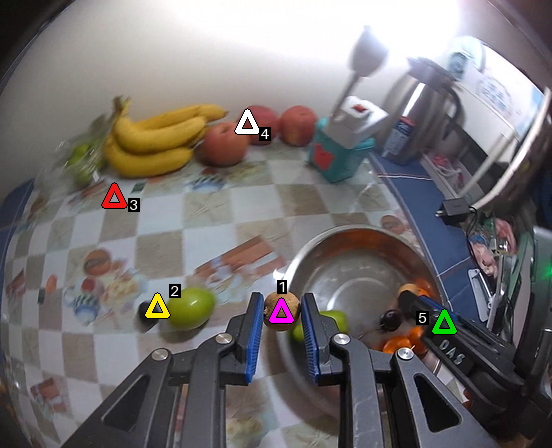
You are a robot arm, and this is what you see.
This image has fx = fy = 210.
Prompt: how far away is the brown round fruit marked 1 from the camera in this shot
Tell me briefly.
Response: Depth: 11.9 cm.

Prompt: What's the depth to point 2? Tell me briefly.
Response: The depth is 19.9 cm.

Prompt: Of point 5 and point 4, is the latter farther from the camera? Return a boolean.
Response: true

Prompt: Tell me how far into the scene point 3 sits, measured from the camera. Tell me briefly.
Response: Maybe 25.4 cm.

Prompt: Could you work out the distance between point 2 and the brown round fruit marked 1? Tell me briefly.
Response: Best guess: 16.1 cm.

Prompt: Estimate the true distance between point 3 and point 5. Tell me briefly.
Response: Around 41.8 cm, point to point.

